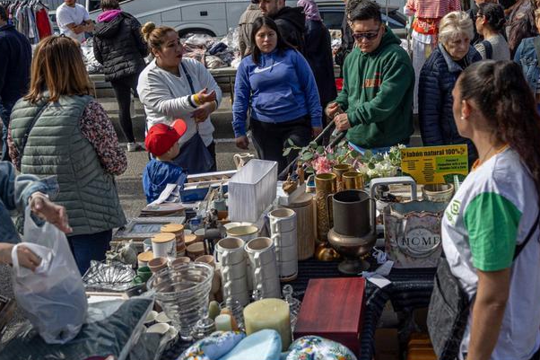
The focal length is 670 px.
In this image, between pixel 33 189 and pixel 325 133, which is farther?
pixel 325 133

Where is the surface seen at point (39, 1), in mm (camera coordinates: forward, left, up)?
(12240, 3989, 3140)

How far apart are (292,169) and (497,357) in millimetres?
2288

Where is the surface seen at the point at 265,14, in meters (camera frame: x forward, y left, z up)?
(5.76, 0.04, 1.42)

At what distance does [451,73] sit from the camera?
13.2 feet

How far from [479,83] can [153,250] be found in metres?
1.57

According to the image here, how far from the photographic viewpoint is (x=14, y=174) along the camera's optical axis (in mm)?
2668

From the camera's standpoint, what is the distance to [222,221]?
3.22 metres

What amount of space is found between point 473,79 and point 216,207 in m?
1.65

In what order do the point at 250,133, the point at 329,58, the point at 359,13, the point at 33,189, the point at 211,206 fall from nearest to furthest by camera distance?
the point at 33,189, the point at 211,206, the point at 359,13, the point at 250,133, the point at 329,58

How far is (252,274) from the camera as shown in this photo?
2650 millimetres

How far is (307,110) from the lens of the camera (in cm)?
477

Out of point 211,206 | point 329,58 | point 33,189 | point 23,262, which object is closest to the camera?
point 23,262

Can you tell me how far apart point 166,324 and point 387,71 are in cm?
221

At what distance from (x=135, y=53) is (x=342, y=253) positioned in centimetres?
551

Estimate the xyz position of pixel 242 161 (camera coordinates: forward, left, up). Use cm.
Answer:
(365, 14, 10)

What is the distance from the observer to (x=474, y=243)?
185cm

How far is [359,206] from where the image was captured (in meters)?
2.79

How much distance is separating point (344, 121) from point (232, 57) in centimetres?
488

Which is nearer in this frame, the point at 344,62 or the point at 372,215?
the point at 372,215

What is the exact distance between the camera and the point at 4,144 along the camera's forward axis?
272 inches

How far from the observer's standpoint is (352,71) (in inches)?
169

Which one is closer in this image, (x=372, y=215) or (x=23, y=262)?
(x=23, y=262)
